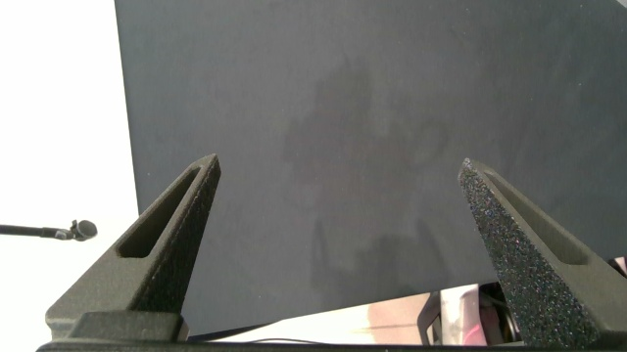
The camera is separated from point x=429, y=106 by 32.6 centimeters.
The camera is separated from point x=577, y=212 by 28.6 centimeters.
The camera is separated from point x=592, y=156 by 29.0 centimeters.
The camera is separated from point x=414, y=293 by 30.5 centimeters.
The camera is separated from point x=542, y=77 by 30.7 centimeters.
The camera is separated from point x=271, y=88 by 36.5 centimeters.
